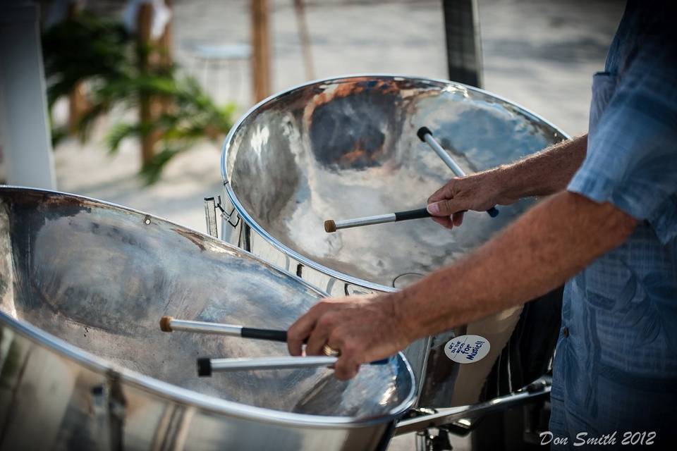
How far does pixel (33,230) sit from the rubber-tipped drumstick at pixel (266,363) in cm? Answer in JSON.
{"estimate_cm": 49}
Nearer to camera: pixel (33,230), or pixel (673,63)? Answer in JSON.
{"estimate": "pixel (673,63)"}
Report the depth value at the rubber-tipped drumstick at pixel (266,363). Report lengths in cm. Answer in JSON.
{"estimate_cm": 143}
